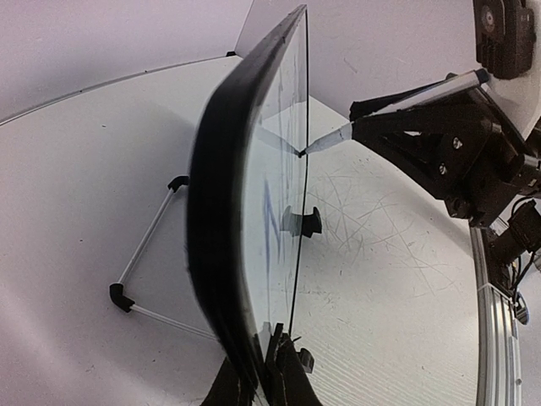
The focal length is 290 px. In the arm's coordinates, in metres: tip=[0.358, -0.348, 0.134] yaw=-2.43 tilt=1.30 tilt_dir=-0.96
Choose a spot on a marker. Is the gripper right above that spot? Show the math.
Marker: pixel (472, 79)
Spot straight below the gripper: (203, 392)
Offset right in the picture ≈ 0.097 m
Offset up in the picture ≈ 0.112 m
Picture right, in the arm's axes = (cos(yaw), sin(yaw)) = (cos(-2.43), sin(-2.43)) = (-0.757, -0.653)
Picture up, in the arm's axes = (-sin(yaw), cos(yaw)) = (0.653, -0.757)
Move = offset right × picture right + offset up × picture up = 0.097 × (-0.757, -0.653) + 0.112 × (0.653, -0.757) = (0.000, -0.148) m
Goal = tip + move = (0.358, -0.348) + (0.000, -0.148) = (0.358, -0.496) m
Distance to move = √(0.000² + (-0.148)²) = 0.148 m
Lined up (within 0.02 m)? 0.148 ≥ 0.02, so no
